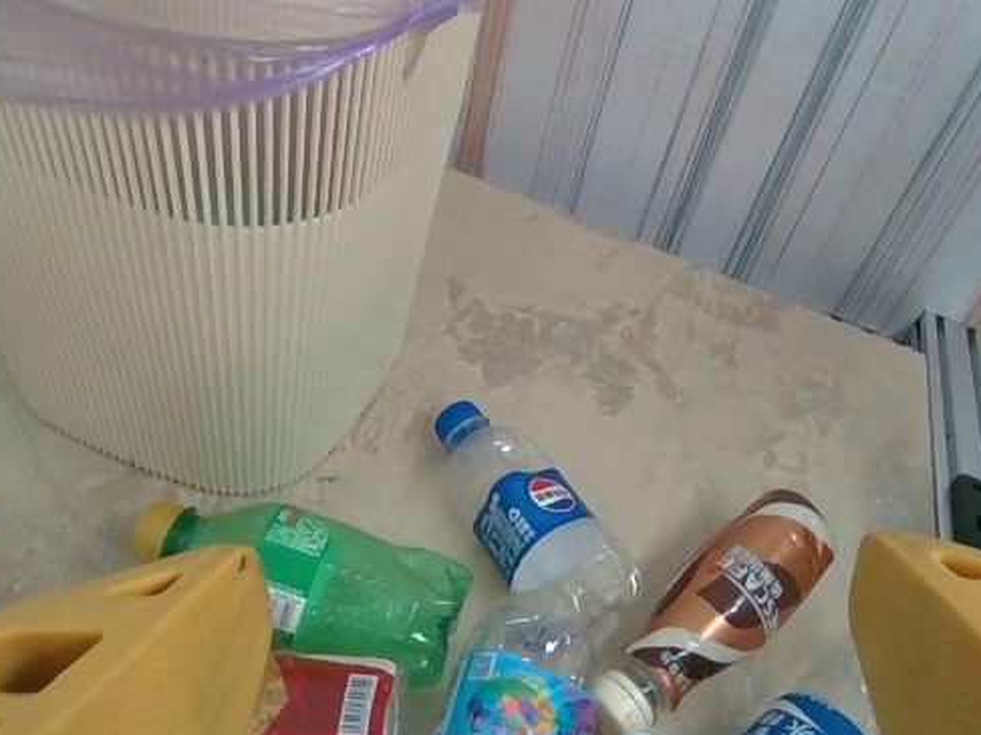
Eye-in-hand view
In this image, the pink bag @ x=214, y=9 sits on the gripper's left.
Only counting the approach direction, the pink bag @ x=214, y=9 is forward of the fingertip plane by 19 centimetres.
